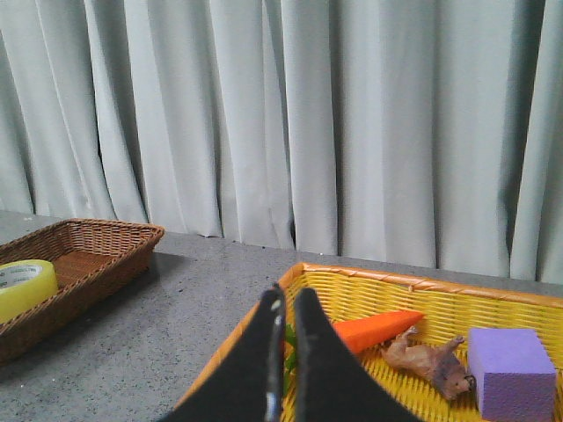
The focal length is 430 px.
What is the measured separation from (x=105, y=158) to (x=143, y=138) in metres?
0.112

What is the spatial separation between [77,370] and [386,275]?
0.382m

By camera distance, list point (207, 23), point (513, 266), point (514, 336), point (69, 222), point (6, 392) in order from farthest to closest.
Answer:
point (69, 222), point (207, 23), point (513, 266), point (6, 392), point (514, 336)

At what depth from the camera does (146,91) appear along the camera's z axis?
78.9 centimetres

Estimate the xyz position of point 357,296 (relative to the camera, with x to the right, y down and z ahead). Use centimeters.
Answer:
(9.2, 12.0, 54.6)

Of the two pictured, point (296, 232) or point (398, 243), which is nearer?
point (398, 243)

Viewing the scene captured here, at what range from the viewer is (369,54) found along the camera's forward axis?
62.1cm

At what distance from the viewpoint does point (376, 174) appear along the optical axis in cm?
67.4

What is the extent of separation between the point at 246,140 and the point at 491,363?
0.491 metres

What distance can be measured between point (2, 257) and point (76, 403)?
35.4 centimetres

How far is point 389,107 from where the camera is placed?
2.059 ft

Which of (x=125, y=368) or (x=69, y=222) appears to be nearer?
(x=125, y=368)

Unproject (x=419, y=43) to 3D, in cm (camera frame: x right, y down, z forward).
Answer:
(18.4, -21.7, 59.5)

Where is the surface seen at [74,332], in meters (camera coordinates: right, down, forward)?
(-0.279, 0.173, 0.574)

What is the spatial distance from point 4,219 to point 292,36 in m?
0.830

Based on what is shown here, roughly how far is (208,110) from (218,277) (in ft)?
0.989

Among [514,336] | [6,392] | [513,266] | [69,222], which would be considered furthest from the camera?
[69,222]

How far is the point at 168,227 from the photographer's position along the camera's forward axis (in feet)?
2.949

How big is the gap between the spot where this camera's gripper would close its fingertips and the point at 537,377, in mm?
352

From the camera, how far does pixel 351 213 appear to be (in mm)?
733

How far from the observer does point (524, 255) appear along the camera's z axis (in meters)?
0.630

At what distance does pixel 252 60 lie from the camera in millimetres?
686

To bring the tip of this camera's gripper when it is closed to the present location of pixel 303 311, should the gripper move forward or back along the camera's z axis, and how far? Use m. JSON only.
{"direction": "back", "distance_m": 0.021}

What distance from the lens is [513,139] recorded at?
596 millimetres

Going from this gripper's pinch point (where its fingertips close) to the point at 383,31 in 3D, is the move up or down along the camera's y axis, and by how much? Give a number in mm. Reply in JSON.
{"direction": "up", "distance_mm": 265}

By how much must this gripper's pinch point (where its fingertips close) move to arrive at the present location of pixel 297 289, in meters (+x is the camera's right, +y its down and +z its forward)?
(0.016, 0.081, 0.434)

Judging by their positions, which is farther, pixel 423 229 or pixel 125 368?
pixel 423 229
